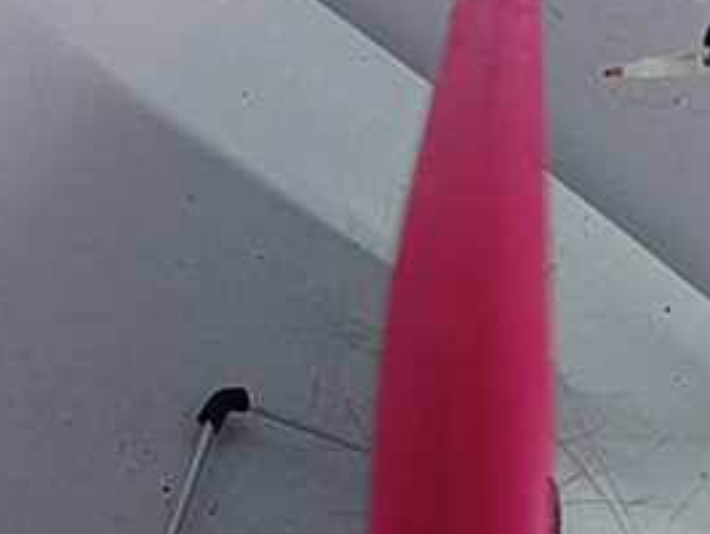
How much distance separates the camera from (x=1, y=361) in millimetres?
364

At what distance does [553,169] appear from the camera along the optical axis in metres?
0.775

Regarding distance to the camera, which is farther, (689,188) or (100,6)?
(689,188)

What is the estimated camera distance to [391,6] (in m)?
0.797

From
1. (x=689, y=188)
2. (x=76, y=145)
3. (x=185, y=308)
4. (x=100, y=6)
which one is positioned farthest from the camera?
(x=689, y=188)

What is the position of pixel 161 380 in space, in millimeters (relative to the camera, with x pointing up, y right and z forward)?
(-49, -87, 397)

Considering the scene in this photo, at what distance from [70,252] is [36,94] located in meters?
0.131

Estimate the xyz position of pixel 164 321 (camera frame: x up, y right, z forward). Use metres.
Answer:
(-0.025, -0.090, 0.424)

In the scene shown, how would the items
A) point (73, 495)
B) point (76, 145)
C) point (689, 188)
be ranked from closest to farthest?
point (73, 495), point (76, 145), point (689, 188)

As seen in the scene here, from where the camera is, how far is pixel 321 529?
0.374m

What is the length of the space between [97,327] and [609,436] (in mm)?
295

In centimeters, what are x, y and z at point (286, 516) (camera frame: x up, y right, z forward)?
(-10.3, -3.0, 37.0)

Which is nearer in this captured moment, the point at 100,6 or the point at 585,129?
the point at 100,6

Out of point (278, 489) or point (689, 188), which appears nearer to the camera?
point (278, 489)

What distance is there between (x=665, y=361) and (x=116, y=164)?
0.384 metres

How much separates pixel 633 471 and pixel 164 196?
0.306 m

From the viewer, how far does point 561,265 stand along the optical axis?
24.84 inches

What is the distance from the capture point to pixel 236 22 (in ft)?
2.266

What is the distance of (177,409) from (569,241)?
0.371 meters

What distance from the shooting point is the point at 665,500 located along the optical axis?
485 millimetres

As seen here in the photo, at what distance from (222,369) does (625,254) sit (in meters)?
0.392

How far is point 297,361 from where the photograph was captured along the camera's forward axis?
0.444 metres

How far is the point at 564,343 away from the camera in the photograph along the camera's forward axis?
1.838ft
